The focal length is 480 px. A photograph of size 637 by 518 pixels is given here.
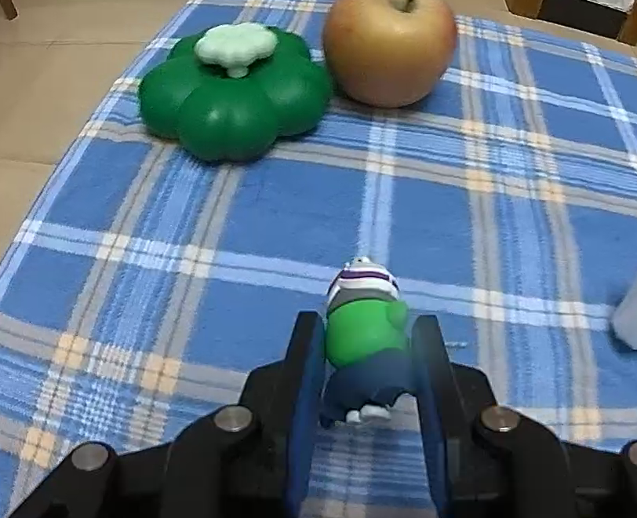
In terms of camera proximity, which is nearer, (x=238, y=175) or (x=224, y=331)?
(x=224, y=331)

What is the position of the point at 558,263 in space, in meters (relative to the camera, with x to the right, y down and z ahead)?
(0.103, 0.004, 0.189)

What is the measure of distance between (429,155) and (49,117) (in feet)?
3.772

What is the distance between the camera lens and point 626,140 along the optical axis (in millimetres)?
240

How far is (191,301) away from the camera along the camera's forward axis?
0.572ft

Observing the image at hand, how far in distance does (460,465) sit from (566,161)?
205 millimetres

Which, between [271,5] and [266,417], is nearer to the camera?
[266,417]

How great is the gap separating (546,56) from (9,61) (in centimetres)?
152.4

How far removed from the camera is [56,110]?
106.6cm

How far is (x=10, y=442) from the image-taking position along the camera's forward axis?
0.446 feet

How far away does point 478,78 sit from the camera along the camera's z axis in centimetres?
26.2

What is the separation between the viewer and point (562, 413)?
15.2cm

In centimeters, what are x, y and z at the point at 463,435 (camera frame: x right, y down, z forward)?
(2.4, 3.1, 7.7)

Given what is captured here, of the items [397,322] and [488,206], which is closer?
[397,322]

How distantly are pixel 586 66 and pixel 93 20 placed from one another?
59.94 inches

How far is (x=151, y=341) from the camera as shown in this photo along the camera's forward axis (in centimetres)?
16.4

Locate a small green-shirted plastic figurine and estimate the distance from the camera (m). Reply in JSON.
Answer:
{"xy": [362, 337], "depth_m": 0.117}

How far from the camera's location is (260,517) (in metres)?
0.072
